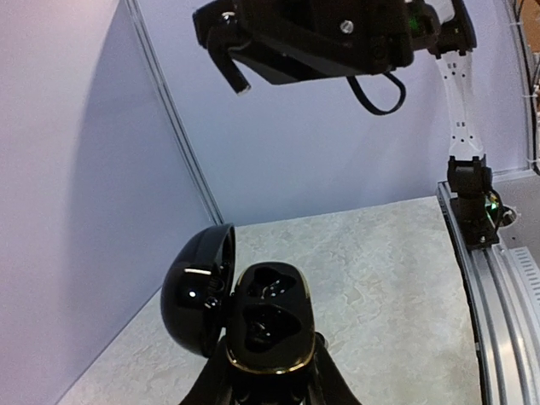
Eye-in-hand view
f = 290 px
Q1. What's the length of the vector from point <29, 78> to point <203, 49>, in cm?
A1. 49.5cm

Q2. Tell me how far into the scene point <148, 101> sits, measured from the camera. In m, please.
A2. 0.819m

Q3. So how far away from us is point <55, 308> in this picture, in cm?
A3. 47.3cm

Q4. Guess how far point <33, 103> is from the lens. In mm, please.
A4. 482mm

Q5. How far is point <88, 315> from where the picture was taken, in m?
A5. 0.541m

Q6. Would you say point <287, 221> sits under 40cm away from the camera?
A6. no

